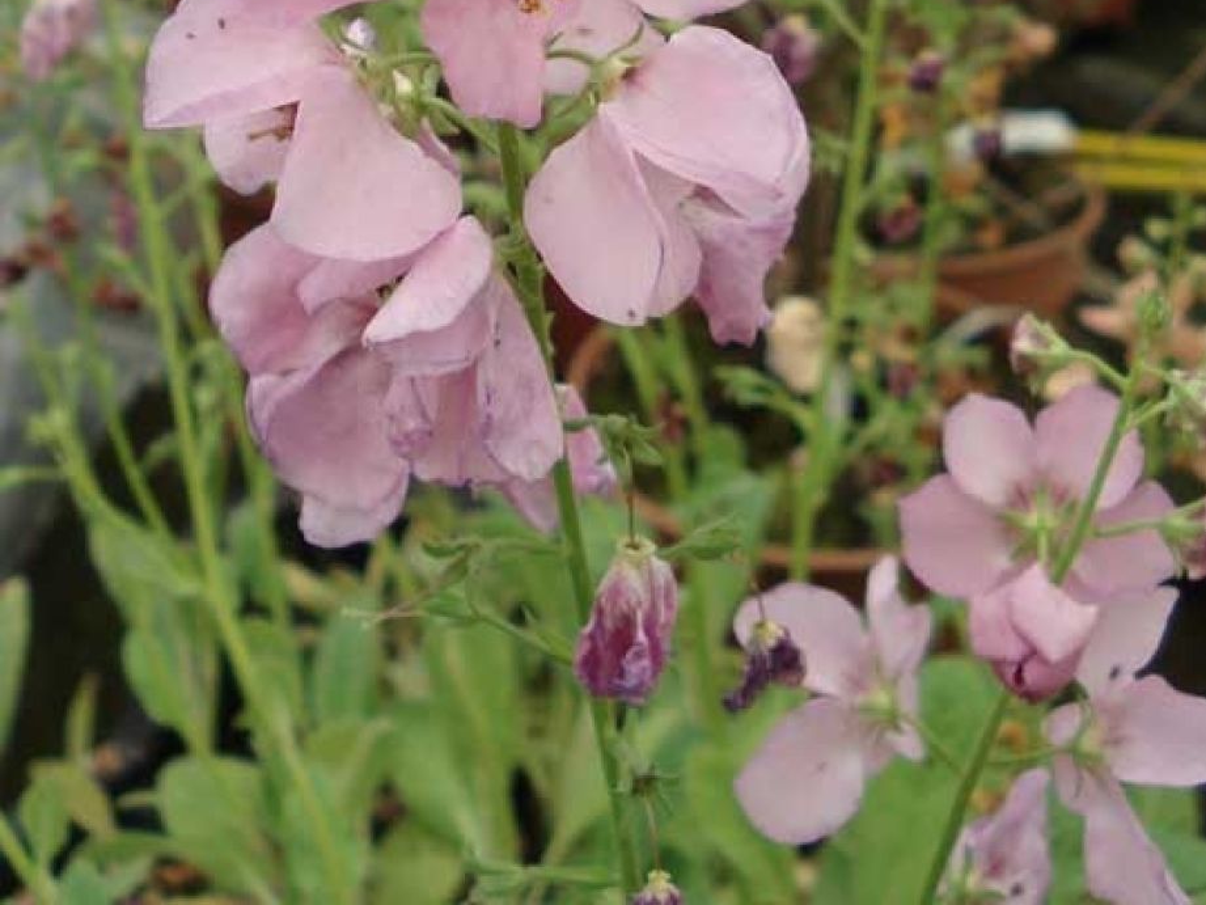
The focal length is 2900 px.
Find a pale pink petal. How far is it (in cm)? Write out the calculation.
Location: (596, 224)
Opposite edges: (574, 138), (622, 324)
Span in pixels = √((622 - 574)² + (324 - 138)²) = 192 px
Actual span ≈ 1.6 cm
Distance = focal length × actual span / span in pixels = 2900 × 1.6 / 192 = 24.2 cm
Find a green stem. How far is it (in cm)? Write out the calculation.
Location: (566, 483)
Opposite edges: (500, 127), (631, 888)
Span in pixels = √((631 - 500)² + (888 - 127)²) = 772 px
Actual span ≈ 6.9 cm
Distance = focal length × actual span / span in pixels = 2900 × 6.9 / 772 = 25.9 cm
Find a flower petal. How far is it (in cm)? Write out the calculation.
Location: (358, 180)
Opposite edges: (297, 110), (419, 246)
Span in pixels = √((419 - 297)² + (246 - 110)²) = 183 px
Actual span ≈ 1.5 cm
Distance = focal length × actual span / span in pixels = 2900 × 1.5 / 183 = 23.8 cm
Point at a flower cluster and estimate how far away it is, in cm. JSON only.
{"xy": [499, 22], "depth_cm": 23.5}
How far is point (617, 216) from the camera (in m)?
0.24
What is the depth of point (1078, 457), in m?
0.29
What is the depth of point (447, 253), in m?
0.23
